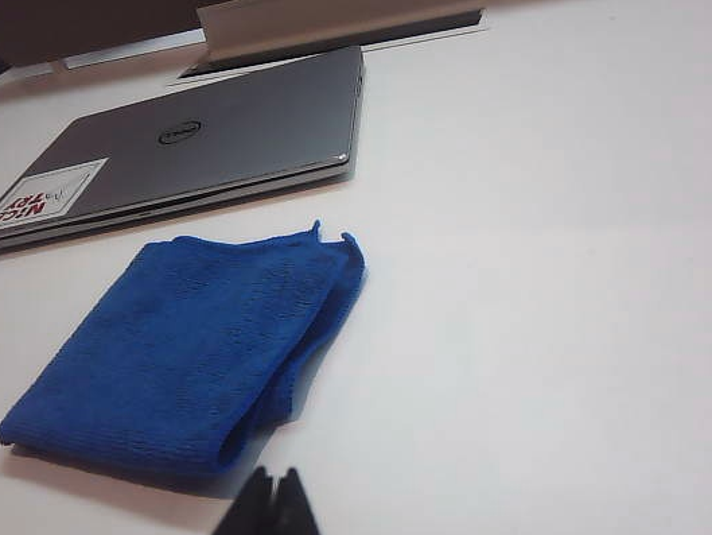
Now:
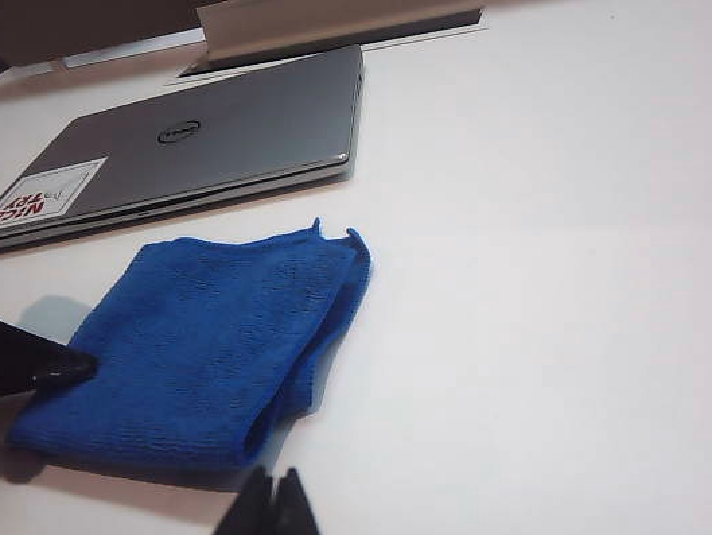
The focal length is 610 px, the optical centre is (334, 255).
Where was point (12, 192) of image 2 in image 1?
[13, 192]
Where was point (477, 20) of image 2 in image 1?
[477, 21]
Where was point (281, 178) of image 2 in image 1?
[282, 179]
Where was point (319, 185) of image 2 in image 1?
[321, 185]
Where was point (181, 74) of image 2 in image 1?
[182, 75]
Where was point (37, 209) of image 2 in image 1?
[38, 209]
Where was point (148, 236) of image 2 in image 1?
[149, 237]
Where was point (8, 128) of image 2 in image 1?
[10, 129]
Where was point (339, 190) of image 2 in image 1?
[341, 191]
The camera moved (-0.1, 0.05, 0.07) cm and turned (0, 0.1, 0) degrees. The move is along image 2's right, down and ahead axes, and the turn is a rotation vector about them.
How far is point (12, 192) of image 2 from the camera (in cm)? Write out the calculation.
Match in image 1: (13, 192)
Lens distortion: small
Corrected for the turn = (13, 192) rotated by (0, -0.1, 0) degrees = (12, 192)
Disparity in x = 12 − 12 = 0 px, too small to triangulate
Depth by eye ≈ 54.7 cm
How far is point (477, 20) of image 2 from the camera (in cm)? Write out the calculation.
Match in image 1: (477, 21)
Lens distortion: small
Corrected for the turn = (477, 21) rotated by (0, -0.1, 0) degrees = (476, 21)
Disparity in x = 476 − 477 = -1 px, too small to triangulate
Depth by eye ≈ 63.4 cm
